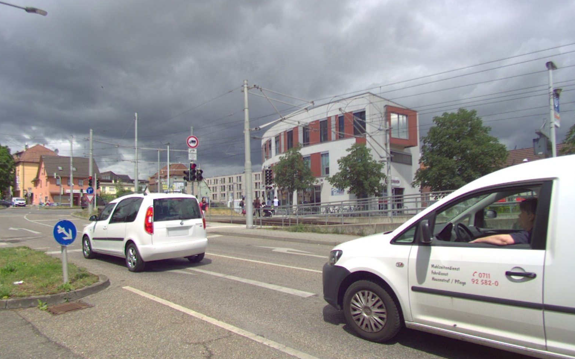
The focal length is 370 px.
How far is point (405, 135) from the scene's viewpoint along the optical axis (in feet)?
148

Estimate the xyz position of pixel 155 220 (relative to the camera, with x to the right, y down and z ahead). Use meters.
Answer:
(-2.66, 0.81, 7.31)

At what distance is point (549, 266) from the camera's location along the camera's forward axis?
9.37ft

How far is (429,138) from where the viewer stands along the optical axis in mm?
32249

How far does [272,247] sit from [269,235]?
136 inches

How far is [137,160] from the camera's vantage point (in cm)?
3963

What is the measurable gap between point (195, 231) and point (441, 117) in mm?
29524

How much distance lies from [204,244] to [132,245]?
4.90ft

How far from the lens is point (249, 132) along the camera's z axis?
57.4ft

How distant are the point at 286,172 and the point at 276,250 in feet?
104

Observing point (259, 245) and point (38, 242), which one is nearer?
point (259, 245)

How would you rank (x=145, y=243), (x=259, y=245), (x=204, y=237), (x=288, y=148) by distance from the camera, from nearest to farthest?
(x=145, y=243), (x=204, y=237), (x=259, y=245), (x=288, y=148)

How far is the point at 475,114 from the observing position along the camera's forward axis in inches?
1197

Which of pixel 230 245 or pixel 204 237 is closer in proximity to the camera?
pixel 204 237

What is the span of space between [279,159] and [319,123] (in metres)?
9.73

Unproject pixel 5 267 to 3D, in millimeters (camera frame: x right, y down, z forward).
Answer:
(-6058, 1839, 7484)

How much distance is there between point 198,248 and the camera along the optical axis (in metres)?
7.76

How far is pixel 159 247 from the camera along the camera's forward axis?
23.6ft

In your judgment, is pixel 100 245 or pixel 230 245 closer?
pixel 100 245

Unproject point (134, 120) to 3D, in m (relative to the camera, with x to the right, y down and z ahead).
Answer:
(-16.80, -6.32, 39.79)

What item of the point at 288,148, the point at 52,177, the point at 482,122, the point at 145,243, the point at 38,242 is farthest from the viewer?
the point at 52,177

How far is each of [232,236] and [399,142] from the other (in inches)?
1339

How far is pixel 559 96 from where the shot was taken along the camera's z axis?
1031cm
